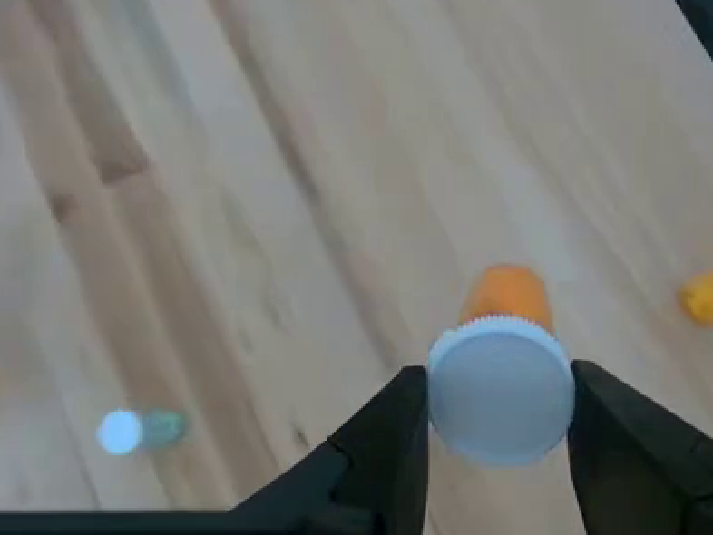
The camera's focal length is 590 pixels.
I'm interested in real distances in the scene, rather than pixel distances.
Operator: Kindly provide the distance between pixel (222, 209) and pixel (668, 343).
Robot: 32.5 cm
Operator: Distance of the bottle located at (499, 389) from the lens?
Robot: 9.9 cm
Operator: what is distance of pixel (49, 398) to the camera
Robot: 44.5 cm
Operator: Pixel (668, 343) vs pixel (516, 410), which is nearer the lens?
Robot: pixel (516, 410)
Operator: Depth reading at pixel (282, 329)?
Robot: 42.6 cm
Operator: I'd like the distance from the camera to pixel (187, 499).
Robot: 41.3 cm
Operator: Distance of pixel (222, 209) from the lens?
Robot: 45.2 cm
